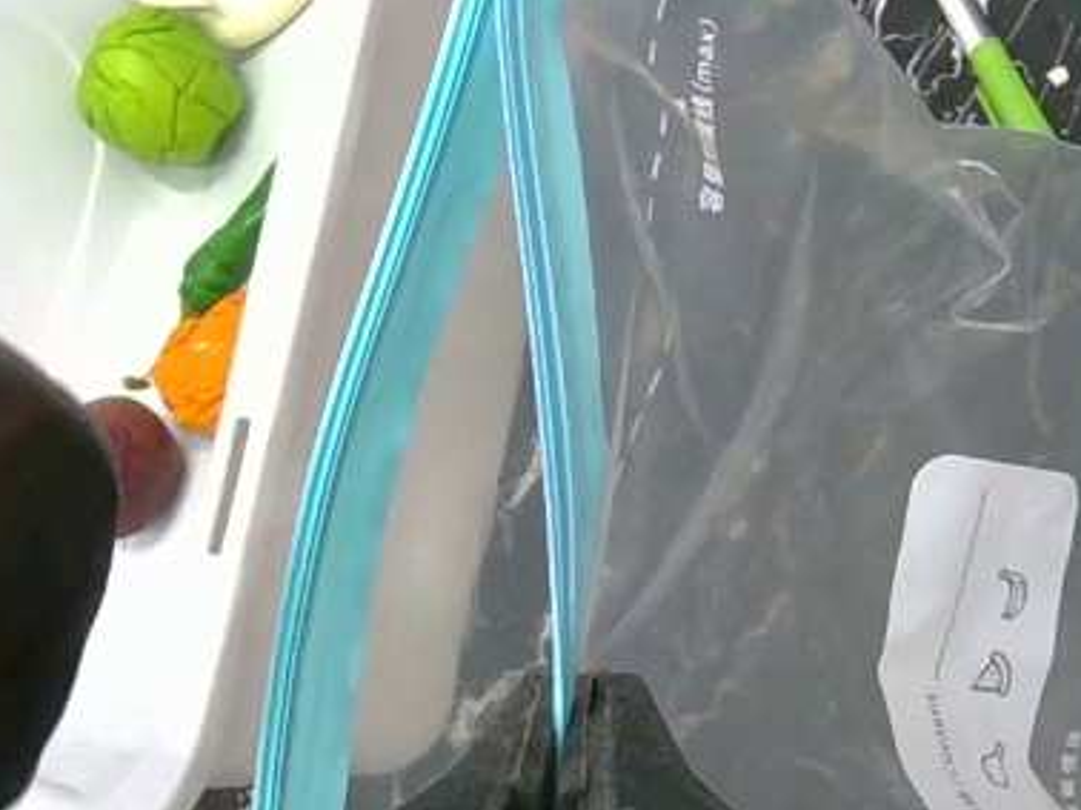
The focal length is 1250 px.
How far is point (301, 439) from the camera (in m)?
0.342
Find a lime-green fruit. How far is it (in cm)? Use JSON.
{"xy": [158, 84], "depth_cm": 54.9}
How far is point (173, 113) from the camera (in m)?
0.555
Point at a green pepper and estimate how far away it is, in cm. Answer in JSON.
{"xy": [218, 270], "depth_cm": 55.7}
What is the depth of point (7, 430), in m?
0.125
